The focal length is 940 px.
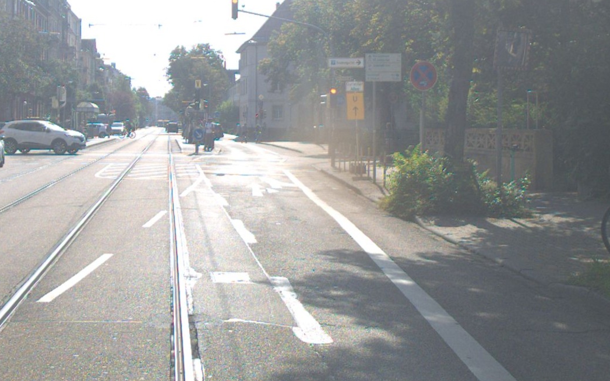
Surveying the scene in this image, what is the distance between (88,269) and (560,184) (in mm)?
15618

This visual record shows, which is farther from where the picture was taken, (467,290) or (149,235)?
(149,235)

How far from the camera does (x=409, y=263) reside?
37.7 feet

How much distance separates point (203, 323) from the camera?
7.40m

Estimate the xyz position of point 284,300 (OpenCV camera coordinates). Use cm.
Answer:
(-19, 93, 846)

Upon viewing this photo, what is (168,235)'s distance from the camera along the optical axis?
13010 mm

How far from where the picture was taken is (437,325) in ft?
25.2

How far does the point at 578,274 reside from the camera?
10241mm

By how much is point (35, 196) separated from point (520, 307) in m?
13.2

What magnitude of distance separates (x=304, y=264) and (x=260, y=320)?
11.4ft

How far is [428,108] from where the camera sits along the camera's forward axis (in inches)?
1258

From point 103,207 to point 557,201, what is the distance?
922 cm

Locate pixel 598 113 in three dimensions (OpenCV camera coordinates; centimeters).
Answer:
(597, -150, 1970)

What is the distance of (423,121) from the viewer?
32.8m

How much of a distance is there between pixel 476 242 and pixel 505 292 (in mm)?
4284

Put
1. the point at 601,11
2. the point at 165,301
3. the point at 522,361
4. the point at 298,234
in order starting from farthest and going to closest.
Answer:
the point at 601,11 > the point at 298,234 > the point at 165,301 > the point at 522,361

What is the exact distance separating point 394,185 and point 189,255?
9278mm

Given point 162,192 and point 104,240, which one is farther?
point 162,192

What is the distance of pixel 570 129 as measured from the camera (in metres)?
20.3

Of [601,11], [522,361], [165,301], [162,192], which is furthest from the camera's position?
[601,11]

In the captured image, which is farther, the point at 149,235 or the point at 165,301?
the point at 149,235

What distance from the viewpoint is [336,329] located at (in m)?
7.40

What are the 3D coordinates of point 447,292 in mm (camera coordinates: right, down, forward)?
(1394, 957, 9517)
